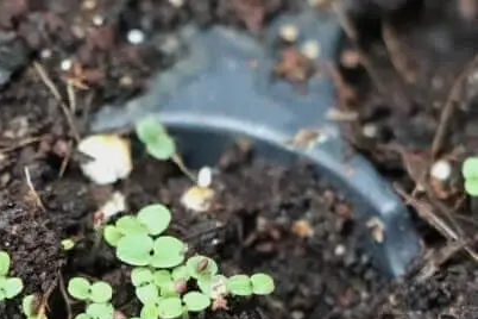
depth reading for the green sprout located at (x=139, y=224) = 19.7 cm
the small twig on soil located at (x=58, y=99) distance from viewpoint = 21.5 cm
depth of the small white stone located at (x=106, y=158) = 21.1 cm
camera-to-surface at (x=467, y=191) distance = 20.4 cm
